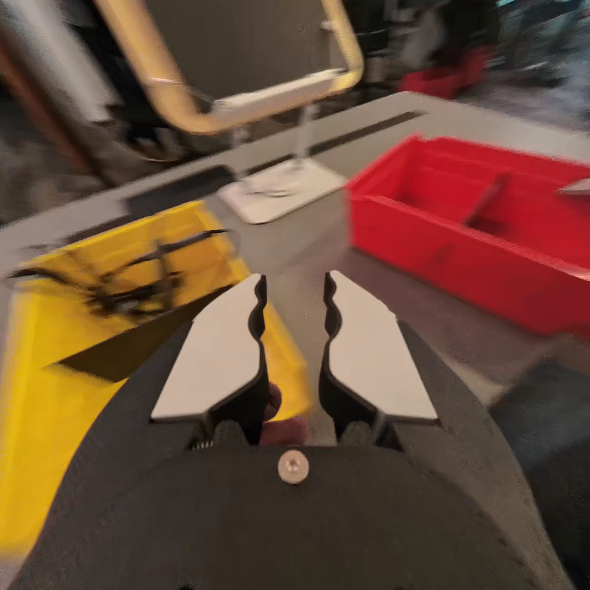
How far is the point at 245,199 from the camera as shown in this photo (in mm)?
512

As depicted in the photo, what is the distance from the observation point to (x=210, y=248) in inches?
14.71

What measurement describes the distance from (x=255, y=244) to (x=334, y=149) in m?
0.37

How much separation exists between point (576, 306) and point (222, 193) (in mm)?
566

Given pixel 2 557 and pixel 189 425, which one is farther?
pixel 2 557

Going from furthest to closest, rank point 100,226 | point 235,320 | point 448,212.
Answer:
point 100,226 > point 448,212 > point 235,320

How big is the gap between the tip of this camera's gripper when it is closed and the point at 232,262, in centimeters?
14.4

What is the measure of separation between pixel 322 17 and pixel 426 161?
28.6 cm

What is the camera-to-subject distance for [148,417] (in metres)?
0.06

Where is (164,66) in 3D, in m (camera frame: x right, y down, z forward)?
(-0.171, -0.300, 0.325)

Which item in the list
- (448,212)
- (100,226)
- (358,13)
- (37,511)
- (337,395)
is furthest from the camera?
(358,13)

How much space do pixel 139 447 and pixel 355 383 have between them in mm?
55

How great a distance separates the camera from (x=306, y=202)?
487mm

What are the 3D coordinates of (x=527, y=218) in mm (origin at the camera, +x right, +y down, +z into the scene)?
(348, -115, 370)

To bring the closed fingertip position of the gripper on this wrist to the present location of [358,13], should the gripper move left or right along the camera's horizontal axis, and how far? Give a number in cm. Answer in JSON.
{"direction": "right", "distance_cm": 53.2}

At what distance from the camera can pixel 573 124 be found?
2.04 metres

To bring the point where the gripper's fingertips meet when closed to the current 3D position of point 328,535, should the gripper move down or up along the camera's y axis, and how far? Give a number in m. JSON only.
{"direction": "down", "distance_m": 0.050}

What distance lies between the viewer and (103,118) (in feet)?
9.79

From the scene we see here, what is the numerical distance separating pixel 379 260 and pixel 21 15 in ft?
13.46

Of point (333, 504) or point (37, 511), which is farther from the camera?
point (37, 511)

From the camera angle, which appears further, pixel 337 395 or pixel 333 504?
pixel 337 395

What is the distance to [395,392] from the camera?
0.220 feet

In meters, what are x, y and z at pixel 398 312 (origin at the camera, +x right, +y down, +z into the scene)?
(0.135, 0.022, 0.323)

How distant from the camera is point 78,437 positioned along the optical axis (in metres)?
0.23

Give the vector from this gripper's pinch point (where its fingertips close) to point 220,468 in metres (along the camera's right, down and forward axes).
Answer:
(-0.015, 0.045, -0.094)

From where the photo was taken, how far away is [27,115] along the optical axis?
3.47 m

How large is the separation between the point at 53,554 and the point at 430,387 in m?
0.08
